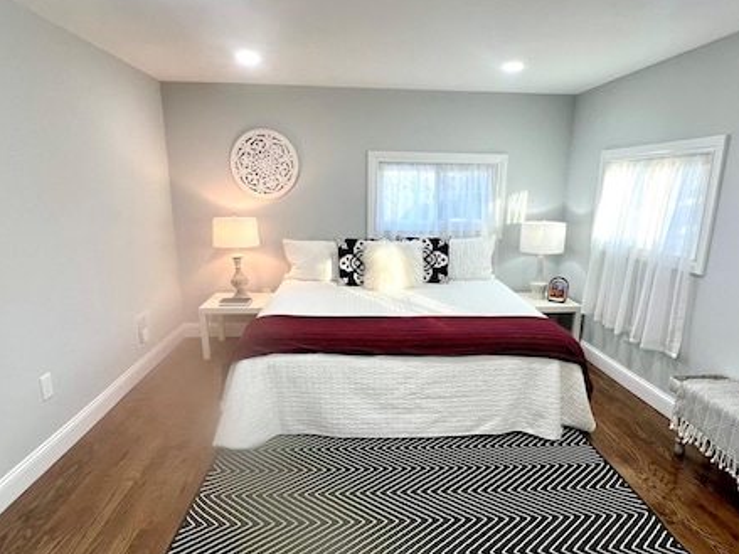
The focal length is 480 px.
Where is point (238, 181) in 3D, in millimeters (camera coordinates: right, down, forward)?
(-1130, -815, 4270)

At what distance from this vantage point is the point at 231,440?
8.38 feet

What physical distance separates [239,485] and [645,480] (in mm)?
2028

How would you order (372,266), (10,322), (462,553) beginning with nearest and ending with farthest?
(462,553)
(10,322)
(372,266)

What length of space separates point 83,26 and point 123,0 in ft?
1.91

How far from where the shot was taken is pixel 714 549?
1.82 meters

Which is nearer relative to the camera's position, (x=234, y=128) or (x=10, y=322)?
(x=10, y=322)

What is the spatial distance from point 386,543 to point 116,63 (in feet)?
11.1

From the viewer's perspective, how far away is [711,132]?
2679mm

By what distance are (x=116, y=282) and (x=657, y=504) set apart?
339 centimetres

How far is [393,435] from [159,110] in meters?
3.24

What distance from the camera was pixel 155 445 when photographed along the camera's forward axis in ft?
8.71

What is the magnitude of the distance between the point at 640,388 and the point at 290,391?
2.41 m

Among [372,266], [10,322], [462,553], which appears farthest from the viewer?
[372,266]

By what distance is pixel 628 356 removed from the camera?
3.42 metres

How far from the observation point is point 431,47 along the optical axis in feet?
9.48

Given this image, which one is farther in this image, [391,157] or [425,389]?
[391,157]

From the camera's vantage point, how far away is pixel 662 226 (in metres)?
3.01

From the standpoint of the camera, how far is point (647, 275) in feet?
10.2

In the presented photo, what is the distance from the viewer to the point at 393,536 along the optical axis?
76.1 inches

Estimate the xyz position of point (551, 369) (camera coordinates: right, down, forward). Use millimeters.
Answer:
(1035, 532, 2636)

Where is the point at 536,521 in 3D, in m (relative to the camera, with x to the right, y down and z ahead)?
(0.74, 1.08, 2.01)

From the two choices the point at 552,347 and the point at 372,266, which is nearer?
the point at 552,347
